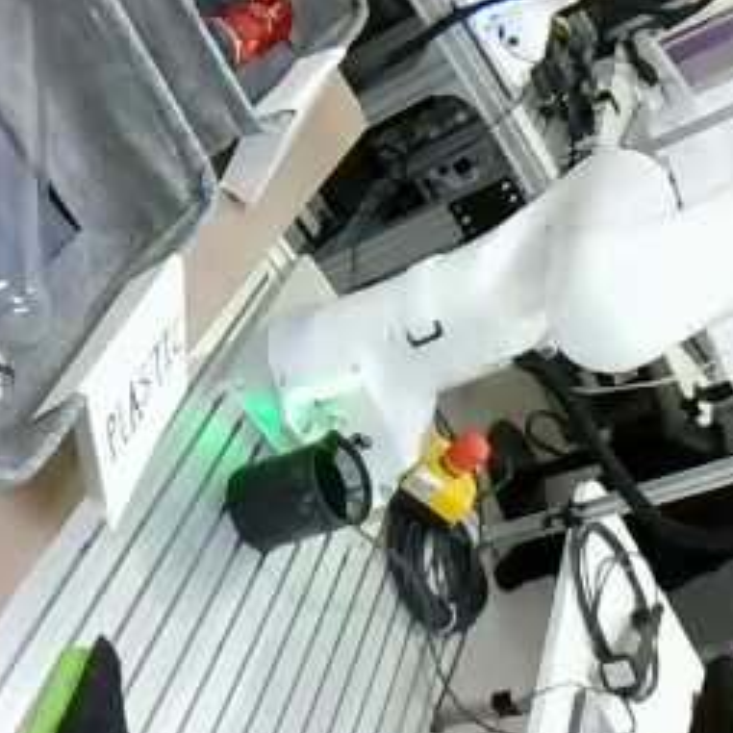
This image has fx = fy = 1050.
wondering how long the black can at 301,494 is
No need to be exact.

12 cm

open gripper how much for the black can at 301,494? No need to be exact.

8 cm

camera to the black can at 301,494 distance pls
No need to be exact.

89 cm

